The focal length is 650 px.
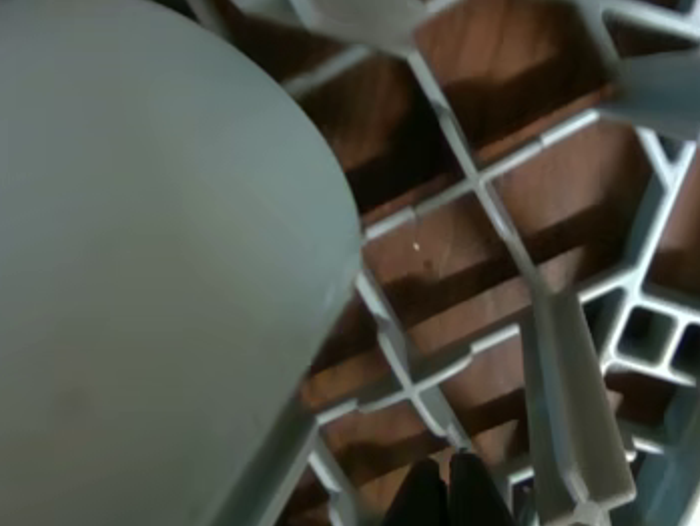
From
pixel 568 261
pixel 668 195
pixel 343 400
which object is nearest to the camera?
pixel 668 195

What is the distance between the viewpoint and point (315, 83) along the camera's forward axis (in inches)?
6.40

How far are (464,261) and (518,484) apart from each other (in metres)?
0.06

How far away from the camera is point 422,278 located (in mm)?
172

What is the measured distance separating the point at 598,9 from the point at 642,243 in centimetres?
5.4

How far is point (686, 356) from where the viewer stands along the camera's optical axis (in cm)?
15.6

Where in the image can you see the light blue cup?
[19, 298]

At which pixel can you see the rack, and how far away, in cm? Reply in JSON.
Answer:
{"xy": [640, 338], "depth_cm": 15.9}

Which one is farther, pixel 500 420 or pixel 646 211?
pixel 500 420

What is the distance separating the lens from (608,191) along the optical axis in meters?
0.16

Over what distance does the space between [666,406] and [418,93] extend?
0.10 meters

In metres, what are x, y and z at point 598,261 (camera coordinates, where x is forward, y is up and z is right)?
(0.161, 0.000, 0.064)

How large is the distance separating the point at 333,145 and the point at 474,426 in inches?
3.39

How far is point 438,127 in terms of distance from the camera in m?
0.16

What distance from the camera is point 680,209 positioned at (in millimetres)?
152

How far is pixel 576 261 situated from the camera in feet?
0.53

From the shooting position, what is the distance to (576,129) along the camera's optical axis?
0.14 meters

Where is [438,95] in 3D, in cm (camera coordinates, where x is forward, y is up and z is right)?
(14.7, 3.8, 2.0)

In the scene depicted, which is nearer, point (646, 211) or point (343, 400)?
point (646, 211)
